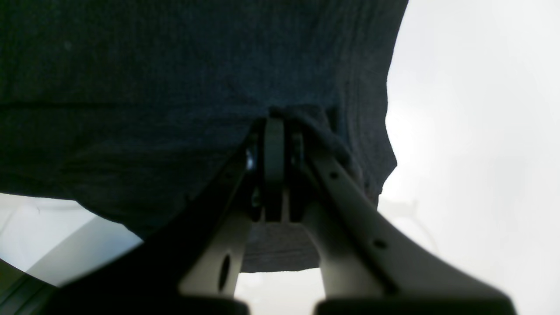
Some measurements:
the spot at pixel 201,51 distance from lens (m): 0.15
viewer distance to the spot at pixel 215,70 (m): 0.15
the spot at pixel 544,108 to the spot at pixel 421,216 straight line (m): 0.11
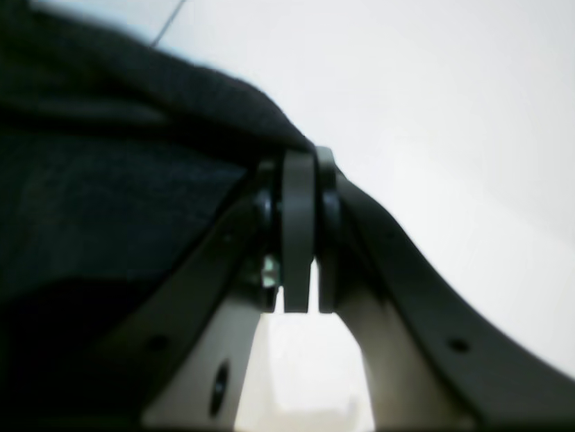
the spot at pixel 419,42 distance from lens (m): 0.21
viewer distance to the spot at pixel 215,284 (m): 0.07
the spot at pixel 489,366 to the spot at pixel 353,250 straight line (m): 0.04
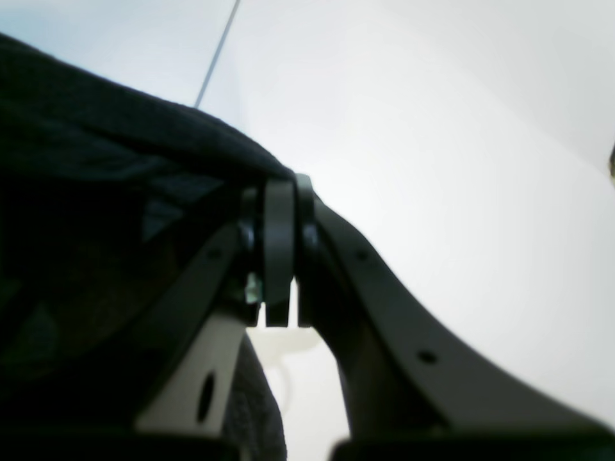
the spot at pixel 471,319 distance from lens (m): 0.24
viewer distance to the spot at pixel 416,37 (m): 0.18
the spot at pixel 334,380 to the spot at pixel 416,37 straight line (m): 0.18
